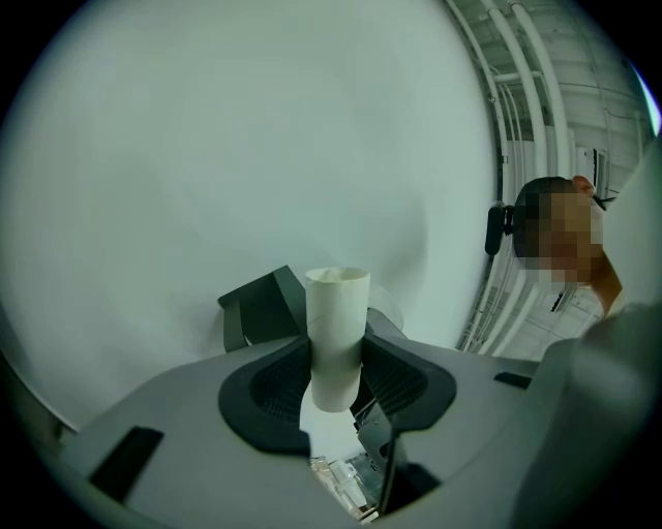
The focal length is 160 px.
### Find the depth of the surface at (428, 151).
about 10.9 in

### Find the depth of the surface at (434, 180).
about 12.4 in

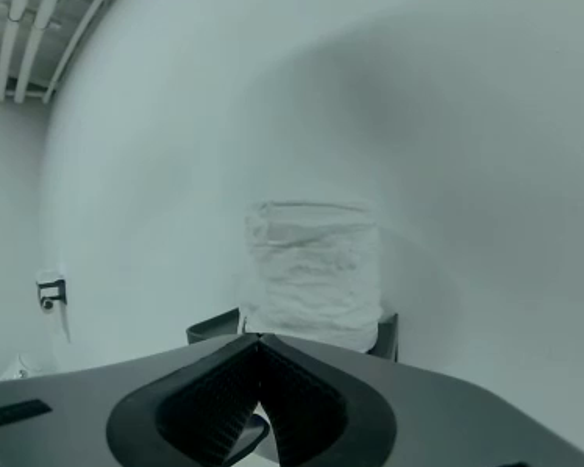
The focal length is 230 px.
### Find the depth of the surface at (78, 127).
about 25.4 in

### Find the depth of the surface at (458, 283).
about 6.9 in

